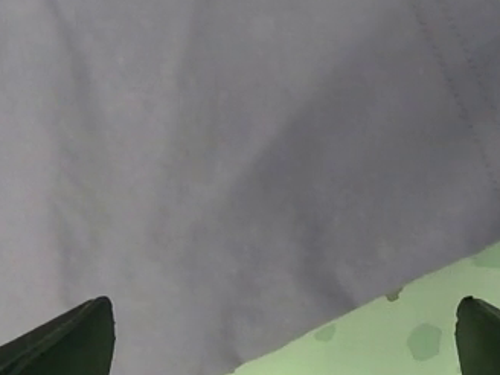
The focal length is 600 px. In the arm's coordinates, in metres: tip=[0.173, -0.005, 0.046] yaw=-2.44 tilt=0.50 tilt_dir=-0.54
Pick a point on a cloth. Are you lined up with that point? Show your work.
Cloth: at (224, 99)
Where the gripper would land: (307, 250)
Offset right in the picture ≈ -0.024 m
Offset up in the picture ≈ 0.045 m
Picture right, in the arm's axes = (cos(yaw), sin(yaw)) = (cos(-2.44), sin(-2.44)) = (-0.764, -0.645)
Picture up, in the arm's axes = (-sin(yaw), cos(yaw)) = (0.645, -0.764)
Move = offset right * picture right + offset up * picture up = -0.024 * (-0.764, -0.645) + 0.045 * (0.645, -0.764) = (0.047, -0.019) m
New position = tip + move = (0.173, -0.005) + (0.047, -0.019) = (0.220, -0.024) m
Length of the move = sqrt(0.047^2 + (-0.019)^2) = 0.051 m
Lined up (within 0.02 m)? 0.051 >= 0.02, so no
